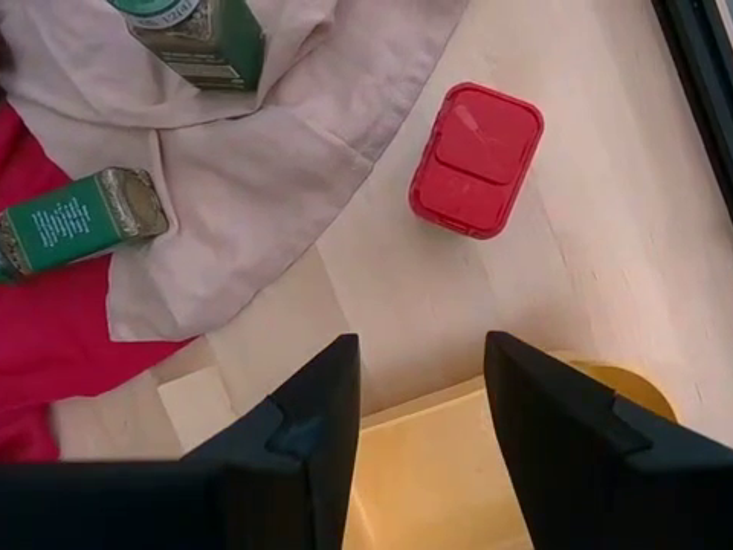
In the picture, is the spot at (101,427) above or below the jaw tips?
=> below
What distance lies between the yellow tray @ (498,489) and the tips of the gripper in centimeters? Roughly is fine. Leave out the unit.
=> 27
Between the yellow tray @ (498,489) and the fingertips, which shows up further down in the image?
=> the yellow tray @ (498,489)
